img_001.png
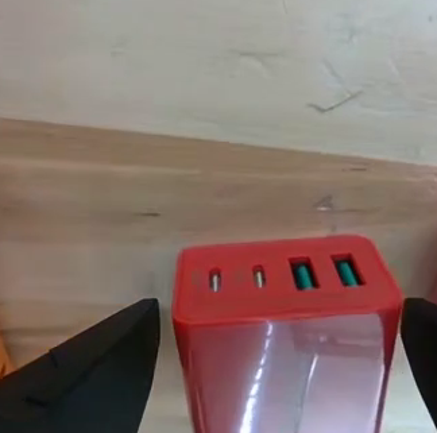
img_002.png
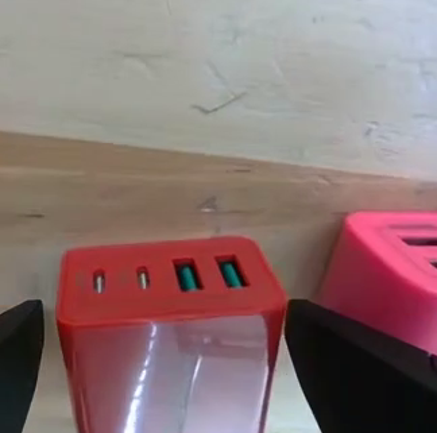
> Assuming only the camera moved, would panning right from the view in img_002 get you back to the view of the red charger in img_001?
no
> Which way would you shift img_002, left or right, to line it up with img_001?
right
